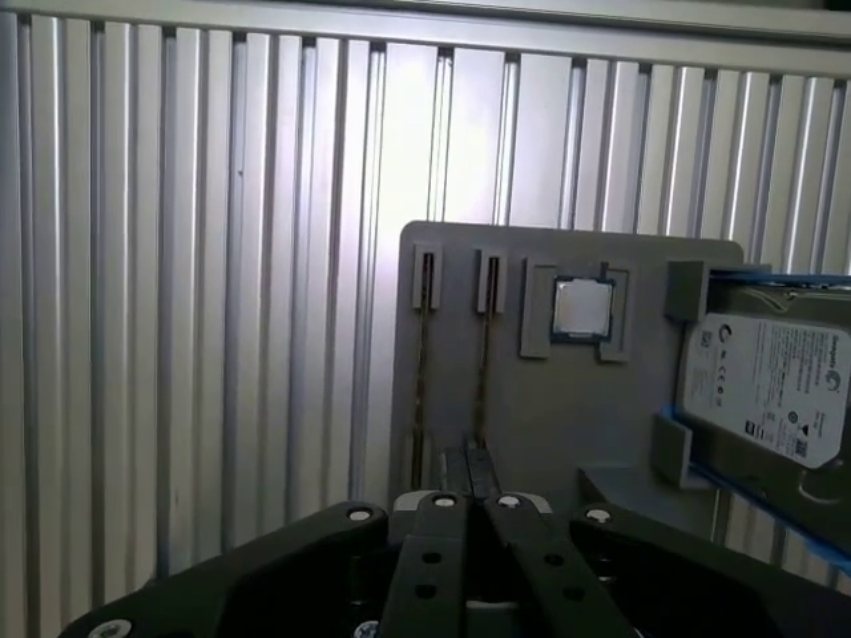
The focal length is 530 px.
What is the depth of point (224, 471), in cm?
32.2
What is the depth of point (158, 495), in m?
0.322
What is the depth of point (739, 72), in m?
0.309
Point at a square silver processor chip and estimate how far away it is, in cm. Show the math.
Location: (583, 299)
Edges: (580, 337), (584, 279)
Span in the image = sqrt((584 - 580)^2 + (337 - 279)^2) = 58 px
Actual span: about 3.3 cm
Depth = focal length * actual span / span in the image = 530 * 3.3 / 58 = 30.2 cm
